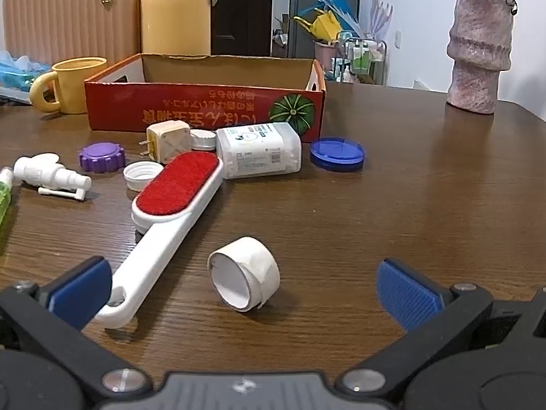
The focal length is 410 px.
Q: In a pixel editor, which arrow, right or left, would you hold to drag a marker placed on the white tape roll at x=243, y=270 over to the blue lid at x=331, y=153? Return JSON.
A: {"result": "right"}
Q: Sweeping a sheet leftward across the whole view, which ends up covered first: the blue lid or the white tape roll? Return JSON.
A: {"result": "the blue lid"}
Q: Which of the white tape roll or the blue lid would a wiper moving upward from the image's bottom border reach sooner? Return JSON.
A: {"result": "the white tape roll"}
